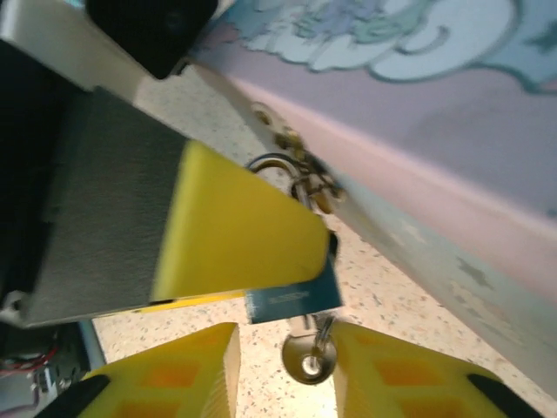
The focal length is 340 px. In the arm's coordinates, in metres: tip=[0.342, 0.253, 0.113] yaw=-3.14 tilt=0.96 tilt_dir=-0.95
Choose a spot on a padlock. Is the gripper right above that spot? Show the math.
Padlock: at (291, 300)
Spot straight below the gripper: (415, 323)
Gap right in the picture ~ 0.008 m (as if seen from straight overhead; perspective puts the point's pixel left of the landing spot)
Gap up in the picture ~ 0.010 m
Picture right, in the arm's axes = (cos(yaw), sin(yaw)) = (cos(-3.14), sin(-3.14)) = (-1.000, -0.002)
Picture up, in the arm's axes = (-sin(yaw), cos(yaw)) = (0.002, -1.000)
Move = gap right * picture right + gap up * picture up = 0.008 * (-1.000, -0.002) + 0.010 * (0.002, -1.000) = (-0.008, -0.010) m
New position = tip + move = (0.342, 0.253) + (-0.008, -0.010) = (0.334, 0.243) m
Distance to move = sqrt((-0.008)**2 + (-0.010)**2) = 0.013 m
Lined up (within 0.02 m)? 0.013 < 0.02, so yes
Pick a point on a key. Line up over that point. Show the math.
Key: at (306, 359)
Spot straight below the gripper: (415, 323)
Gap right in the picture ~ 0.008 m (as if seen from straight overhead; perspective puts the point's pixel left of the landing spot)
Gap up in the picture ~ -0.004 m
Picture right, in the arm's axes = (cos(yaw), sin(yaw)) = (cos(-3.14), sin(-3.14)) = (-1.000, -0.002)
Picture up, in the arm's axes = (-sin(yaw), cos(yaw)) = (0.002, -1.000)
Move = gap right * picture right + gap up * picture up = 0.008 * (-1.000, -0.002) + (-0.004) * (0.002, -1.000) = (-0.008, 0.004) m
New position = tip + move = (0.342, 0.253) + (-0.008, 0.004) = (0.334, 0.257) m
Distance to move = sqrt((-0.008)**2 + 0.004**2) = 0.009 m
Already lined up (within 0.02 m)? 0.009 < 0.02, so yes
